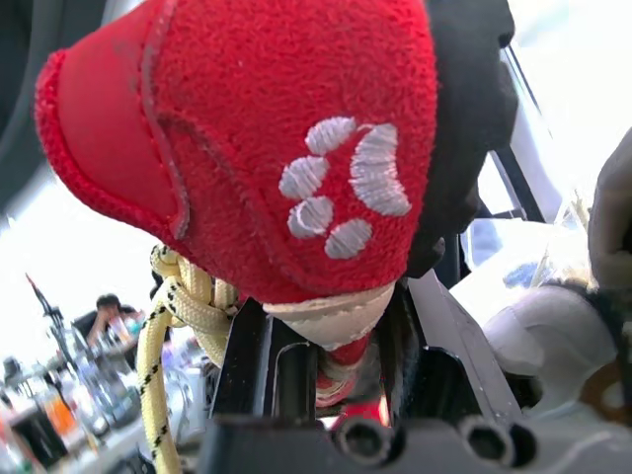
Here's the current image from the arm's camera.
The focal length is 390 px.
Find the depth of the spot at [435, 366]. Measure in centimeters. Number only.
6
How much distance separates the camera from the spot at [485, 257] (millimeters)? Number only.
681
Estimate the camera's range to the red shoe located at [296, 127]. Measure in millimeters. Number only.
51
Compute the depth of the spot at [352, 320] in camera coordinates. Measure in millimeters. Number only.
58
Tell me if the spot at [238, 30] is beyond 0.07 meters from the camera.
No
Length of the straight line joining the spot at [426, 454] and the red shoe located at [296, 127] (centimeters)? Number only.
4
